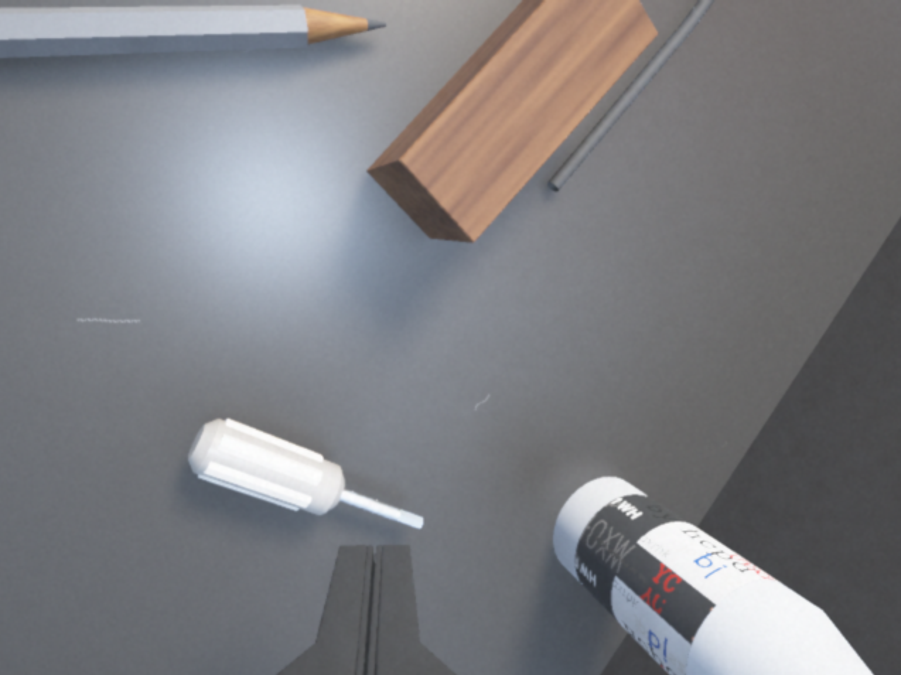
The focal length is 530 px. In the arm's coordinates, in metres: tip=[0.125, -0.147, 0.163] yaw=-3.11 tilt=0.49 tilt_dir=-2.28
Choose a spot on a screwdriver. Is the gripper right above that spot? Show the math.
Screwdriver: at (277, 471)
Spot straight below the gripper: (323, 448)
Error right in the image ≈ -0.017 m
Error up in the image ≈ 0.003 m
Image right, in the arm's axes = (cos(yaw), sin(yaw)) = (cos(-3.11), sin(-3.11)) = (-1.000, -0.032)
Image up, in the arm's axes = (-sin(yaw), cos(yaw)) = (0.032, -1.000)
Move = error right * image right + error up * image up = -0.017 * (-1.000, -0.032) + 0.003 * (0.032, -1.000) = (0.017, -0.002) m
New position = tip + move = (0.125, -0.147) + (0.017, -0.002) = (0.142, -0.149) m
Length of the move = sqrt(0.017^2 + (-0.002)^2) = 0.017 m
Lined up (within 0.02 m)? 0.017 < 0.02, so yes
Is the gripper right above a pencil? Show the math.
Pencil: at (118, 30)
Spot straight below the gripper: (323, 448)
Error right in the image ≈ -0.045 m
Error up in the image ≈ 0.119 m
Image right, in the arm's axes = (cos(yaw), sin(yaw)) = (cos(-3.11), sin(-3.11)) = (-1.000, -0.032)
Image up, in the arm's axes = (-sin(yaw), cos(yaw)) = (0.032, -1.000)
Move = error right * image right + error up * image up = -0.045 * (-1.000, -0.032) + 0.119 * (0.032, -1.000) = (0.049, -0.118) m
New position = tip + move = (0.125, -0.147) + (0.049, -0.118) = (0.174, -0.265) m
Length of the move = sqrt(0.049^2 + (-0.118)^2) = 0.128 m
Lined up (within 0.02 m)? 0.128 >= 0.02, so no
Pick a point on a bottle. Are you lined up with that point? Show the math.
Bottle: at (693, 593)
Spot straight below the gripper: (323, 448)
Error right in the image ≈ 0.101 m
Error up in the image ≈ -0.038 m
Image right, in the arm's axes = (cos(yaw), sin(yaw)) = (cos(-3.11), sin(-3.11)) = (-1.000, -0.032)
Image up, in the arm's axes = (-sin(yaw), cos(yaw)) = (0.032, -1.000)
Move = error right * image right + error up * image up = 0.101 * (-1.000, -0.032) + (-0.038) * (0.032, -1.000) = (-0.102, 0.035) m
New position = tip + move = (0.125, -0.147) + (-0.102, 0.035) = (0.023, -0.112) m
Length of the move = sqrt((-0.102)^2 + 0.035^2) = 0.108 m
Lined up (within 0.02 m)? 0.108 >= 0.02, so no
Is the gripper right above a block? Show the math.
Block: at (508, 111)
Spot straight below the gripper: (323, 448)
Error right in the image ≈ 0.048 m
Error up in the image ≈ 0.103 m
Image right, in the arm's axes = (cos(yaw), sin(yaw)) = (cos(-3.11), sin(-3.11)) = (-1.000, -0.032)
Image up, in the arm's axes = (-sin(yaw), cos(yaw)) = (0.032, -1.000)
Move = error right * image right + error up * image up = 0.048 * (-1.000, -0.032) + 0.103 * (0.032, -1.000) = (-0.045, -0.105) m
New position = tip + move = (0.125, -0.147) + (-0.045, -0.105) = (0.080, -0.252) m
Length of the move = sqrt((-0.045)^2 + (-0.105)^2) = 0.114 m
Lined up (within 0.02 m)? 0.114 >= 0.02, so no
